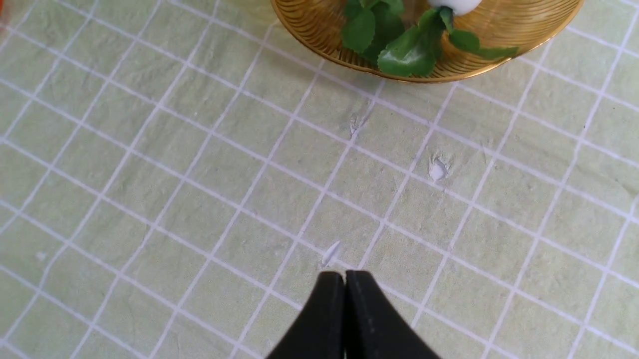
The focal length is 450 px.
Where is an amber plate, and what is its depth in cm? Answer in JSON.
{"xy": [511, 23], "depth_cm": 33.9}
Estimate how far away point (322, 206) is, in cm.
32.4
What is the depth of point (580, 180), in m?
0.317
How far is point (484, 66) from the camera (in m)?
0.305
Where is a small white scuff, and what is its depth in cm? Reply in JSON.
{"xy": [333, 248], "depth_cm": 31.6}
